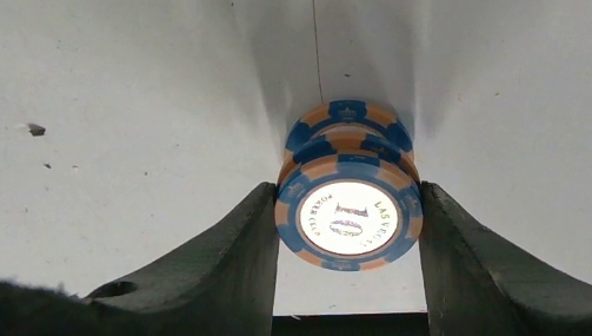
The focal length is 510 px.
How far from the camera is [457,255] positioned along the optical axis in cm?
9.3

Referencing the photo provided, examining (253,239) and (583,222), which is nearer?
(253,239)

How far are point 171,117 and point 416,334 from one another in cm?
13.0

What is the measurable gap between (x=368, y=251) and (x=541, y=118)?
0.214 ft

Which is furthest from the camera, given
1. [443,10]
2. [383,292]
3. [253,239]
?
[383,292]

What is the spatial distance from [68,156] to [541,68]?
15.3 cm

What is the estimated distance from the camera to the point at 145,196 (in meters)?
0.184

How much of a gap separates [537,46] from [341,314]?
0.129 metres

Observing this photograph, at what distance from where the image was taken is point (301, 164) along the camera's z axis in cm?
13.0

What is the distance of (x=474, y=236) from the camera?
0.326ft

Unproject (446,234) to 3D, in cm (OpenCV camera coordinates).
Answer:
(3.2, 1.4, 10.5)

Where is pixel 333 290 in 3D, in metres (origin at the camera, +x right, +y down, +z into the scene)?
(0.015, 0.047, 0.200)

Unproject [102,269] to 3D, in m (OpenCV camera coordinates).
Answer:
(-0.075, 0.039, 0.210)

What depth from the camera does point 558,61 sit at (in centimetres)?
13.3

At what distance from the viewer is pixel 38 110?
169 millimetres

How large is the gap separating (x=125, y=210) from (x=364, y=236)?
0.094 metres

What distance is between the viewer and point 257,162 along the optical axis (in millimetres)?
168

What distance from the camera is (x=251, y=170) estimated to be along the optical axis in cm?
17.1

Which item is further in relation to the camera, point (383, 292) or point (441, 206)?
point (383, 292)

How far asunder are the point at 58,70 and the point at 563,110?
152 mm

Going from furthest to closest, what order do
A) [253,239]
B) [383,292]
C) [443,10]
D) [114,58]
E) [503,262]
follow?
[383,292] > [114,58] > [443,10] > [253,239] > [503,262]

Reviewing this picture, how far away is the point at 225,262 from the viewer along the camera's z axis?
90 mm

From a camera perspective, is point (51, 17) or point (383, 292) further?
point (383, 292)
